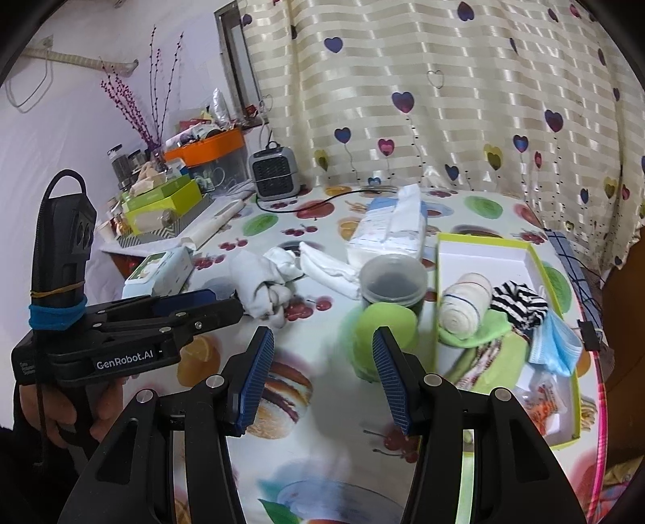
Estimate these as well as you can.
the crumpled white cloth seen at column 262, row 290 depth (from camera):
26.3 centimetres
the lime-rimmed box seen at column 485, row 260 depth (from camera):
30.0 centimetres
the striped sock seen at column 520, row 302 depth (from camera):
18.0 centimetres
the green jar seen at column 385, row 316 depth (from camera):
19.6 centimetres
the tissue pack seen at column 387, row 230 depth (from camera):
27.2 centimetres
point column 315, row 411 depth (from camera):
19.9 centimetres
